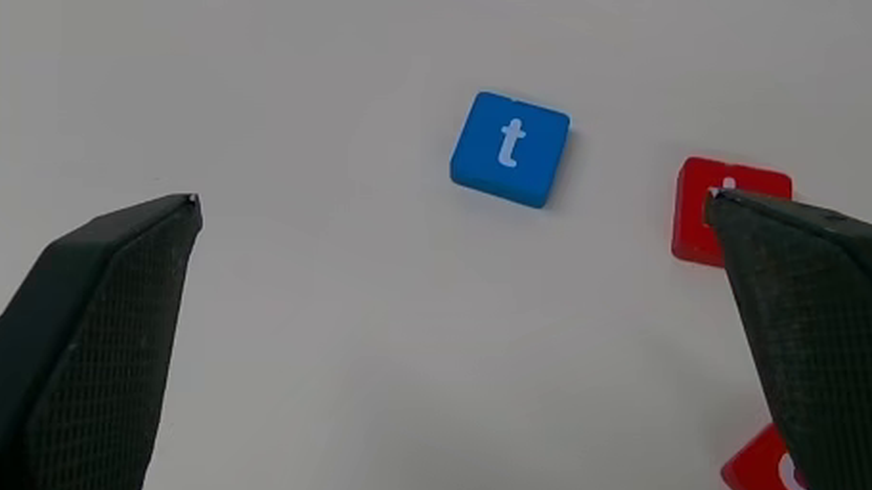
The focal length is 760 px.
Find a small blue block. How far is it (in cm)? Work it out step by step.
Location: (509, 148)
Opposite edges: (461, 133), (559, 164)
Apparent span = √((559 − 461)² + (164 − 133)²) = 103 px
Physical span ≈ 3.1 cm
Depth = focal length × physical span / apparent span = 760 × 3.1 / 103 = 22.9 cm
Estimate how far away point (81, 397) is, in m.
0.07
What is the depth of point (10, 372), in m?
0.06
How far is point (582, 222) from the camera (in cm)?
22.8
